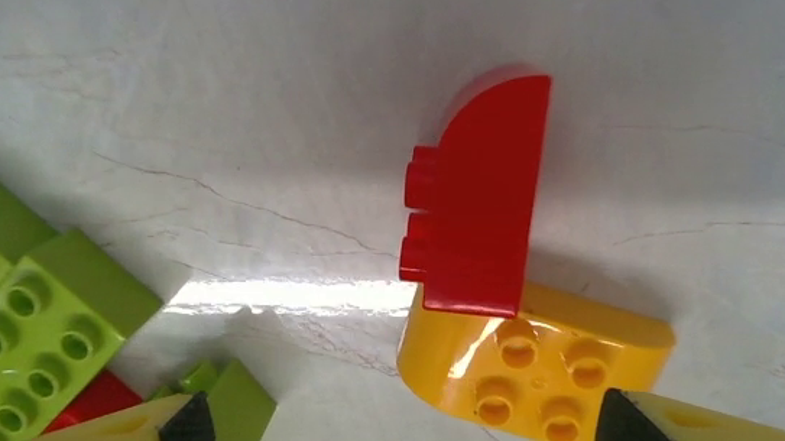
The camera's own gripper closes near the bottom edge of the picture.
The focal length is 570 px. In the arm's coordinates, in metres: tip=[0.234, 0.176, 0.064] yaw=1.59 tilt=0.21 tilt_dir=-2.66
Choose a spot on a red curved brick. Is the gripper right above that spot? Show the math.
Red curved brick: at (477, 195)
Where the gripper would land: (420, 303)
Offset right in the image ≈ 0.013 m
Offset up in the image ≈ 0.032 m
Image right, in the arm's axes = (cos(yaw), sin(yaw)) = (cos(1.59), sin(1.59)) = (-0.019, 1.000)
Image up, in the arm's axes = (-sin(yaw), cos(yaw)) = (-1.000, -0.019)
Move = offset right × image right + offset up × image up = 0.013 × (-0.019, 1.000) + 0.032 × (-1.000, -0.019) = (-0.032, 0.012) m
Target = tip + move = (0.234, 0.176) + (-0.032, 0.012) = (0.202, 0.188) m
Length of the move = √((-0.032)² + 0.012²) = 0.034 m
Lined up (within 0.02 m)? 0.034 ≥ 0.02, so no
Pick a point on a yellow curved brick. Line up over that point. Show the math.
Yellow curved brick: at (539, 366)
Where the gripper would land: (420, 303)
Offset right in the image ≈ 0.028 m
Offset up in the image ≈ -0.011 m
Image right, in the arm's axes = (cos(yaw), sin(yaw)) = (cos(1.59), sin(1.59)) = (-0.019, 1.000)
Image up, in the arm's axes = (-sin(yaw), cos(yaw)) = (-1.000, -0.019)
Move = offset right × image right + offset up × image up = 0.028 × (-0.019, 1.000) + (-0.011) × (-1.000, -0.019) = (0.010, 0.028) m
Target = tip + move = (0.234, 0.176) + (0.010, 0.028) = (0.244, 0.204) m
Length of the move = √(0.010² + 0.028²) = 0.030 m
Lined up already (within 0.02 m)? 0.030 ≥ 0.02, so no
